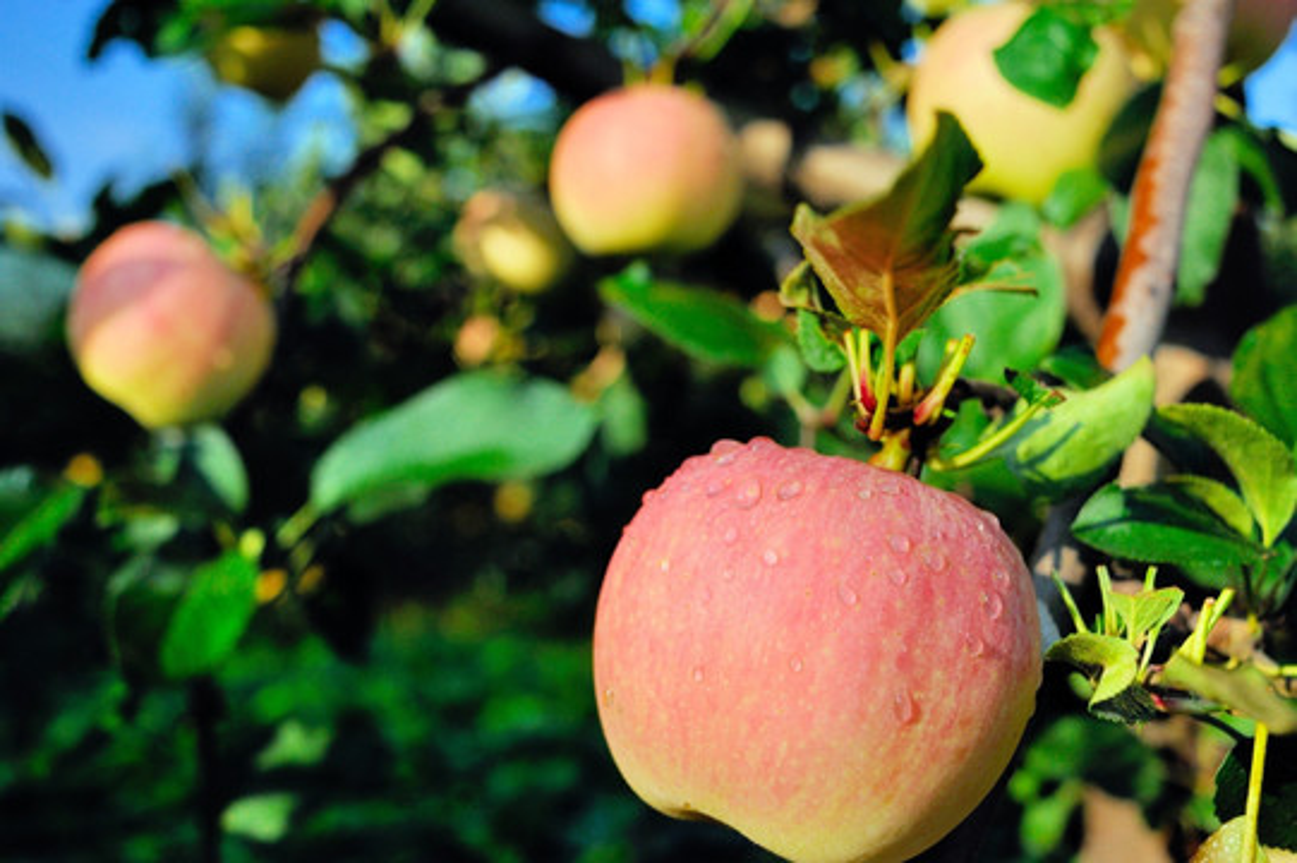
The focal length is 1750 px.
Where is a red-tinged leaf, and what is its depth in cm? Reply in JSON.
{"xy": [895, 240], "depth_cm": 33.5}
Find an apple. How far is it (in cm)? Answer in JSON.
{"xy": [166, 327], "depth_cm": 60.3}
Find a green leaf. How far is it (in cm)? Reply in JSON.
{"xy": [456, 439], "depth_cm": 54.9}
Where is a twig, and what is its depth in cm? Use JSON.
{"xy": [363, 171], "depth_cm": 63.4}
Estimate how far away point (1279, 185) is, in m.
0.51
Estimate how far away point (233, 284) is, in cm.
62.5
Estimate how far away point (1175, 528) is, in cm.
38.1
